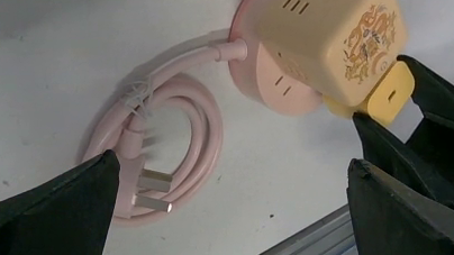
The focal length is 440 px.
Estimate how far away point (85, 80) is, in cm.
23.2
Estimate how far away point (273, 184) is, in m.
0.384
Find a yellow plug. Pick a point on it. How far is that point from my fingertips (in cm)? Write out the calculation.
Where the fingertips would meet: pixel (231, 166), depth ~ 14.9 cm
Yellow plug: pixel (391, 93), depth ~ 27.6 cm
Forward = object depth - fingertip depth = 27.6 - 14.9 = 12.7 cm
Right of the fingertips ~ 9.5 cm
Down from the fingertips ~ -3.0 cm
Total distance = sqrt(forward**2 + right**2 + down**2) = sqrt(12.7**2 + 9.5**2 + (-3.0)**2) = 16.1 cm
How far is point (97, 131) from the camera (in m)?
0.240
